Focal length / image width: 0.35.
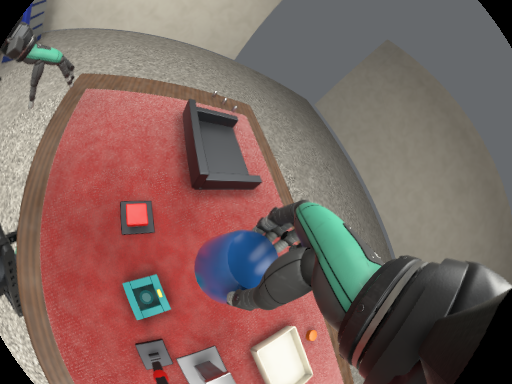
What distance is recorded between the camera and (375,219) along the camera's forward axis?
430.3cm

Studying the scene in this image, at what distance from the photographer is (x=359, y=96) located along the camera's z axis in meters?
5.132

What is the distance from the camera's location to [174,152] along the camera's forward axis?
0.542m

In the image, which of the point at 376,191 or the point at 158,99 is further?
the point at 376,191

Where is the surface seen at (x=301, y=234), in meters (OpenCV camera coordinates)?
(0.029, 0.028, 0.110)

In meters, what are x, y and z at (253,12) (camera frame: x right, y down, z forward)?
(-0.064, -4.560, 2.834)

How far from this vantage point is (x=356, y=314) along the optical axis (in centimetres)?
4.7

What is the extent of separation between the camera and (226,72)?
128.86 inches

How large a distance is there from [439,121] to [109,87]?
6.991 meters

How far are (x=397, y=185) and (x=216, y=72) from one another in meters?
5.940

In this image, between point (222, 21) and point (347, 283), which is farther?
point (222, 21)

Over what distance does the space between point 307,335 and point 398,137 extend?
20.519 feet

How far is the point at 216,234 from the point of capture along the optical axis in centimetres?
49.5

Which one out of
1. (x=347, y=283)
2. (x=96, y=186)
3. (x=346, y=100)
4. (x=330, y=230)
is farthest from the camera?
(x=346, y=100)

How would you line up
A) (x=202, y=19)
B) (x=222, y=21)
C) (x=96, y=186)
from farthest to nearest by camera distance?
(x=222, y=21), (x=202, y=19), (x=96, y=186)

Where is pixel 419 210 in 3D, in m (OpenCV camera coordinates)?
(5.026, 0.569, 3.771)

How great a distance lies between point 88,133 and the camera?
361mm

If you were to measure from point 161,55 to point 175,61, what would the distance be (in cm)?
33.7

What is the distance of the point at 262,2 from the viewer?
8.481 ft

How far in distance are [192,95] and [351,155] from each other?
621.3 cm

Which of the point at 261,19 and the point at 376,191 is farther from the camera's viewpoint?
the point at 376,191

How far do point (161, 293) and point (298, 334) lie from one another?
1.391 ft

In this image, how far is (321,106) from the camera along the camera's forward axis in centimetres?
645.7
